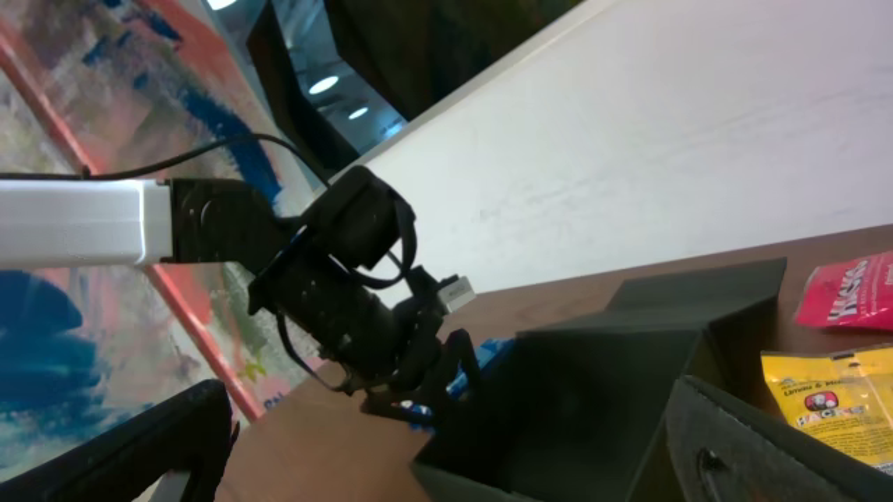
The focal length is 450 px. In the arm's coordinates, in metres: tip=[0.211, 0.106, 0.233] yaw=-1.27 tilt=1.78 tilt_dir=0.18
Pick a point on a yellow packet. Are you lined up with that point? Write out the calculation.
Yellow packet: pixel (832, 388)
Going straight down, the gripper lands: below the image
Gap right in the image: about 0.171 m
Gap up in the image: about 0.187 m
Image right, in the arm's axes = (cos(yaw), sin(yaw)) = (cos(-1.27), sin(-1.27)) = (0.296, -0.955)
Image up, in the arm's axes = (-sin(yaw), cos(yaw)) = (0.955, 0.296)
Move = gap right * image right + gap up * image up = 0.171 * (0.296, -0.955) + 0.187 * (0.955, 0.296) = (0.229, -0.108) m
Target = tip + move = (0.211, 0.106) + (0.229, -0.108) = (0.440, -0.002) m
Length of the move = sqrt(0.229^2 + (-0.108)^2) = 0.253 m
Lined up (within 0.02 m)? 0.253 >= 0.02, so no
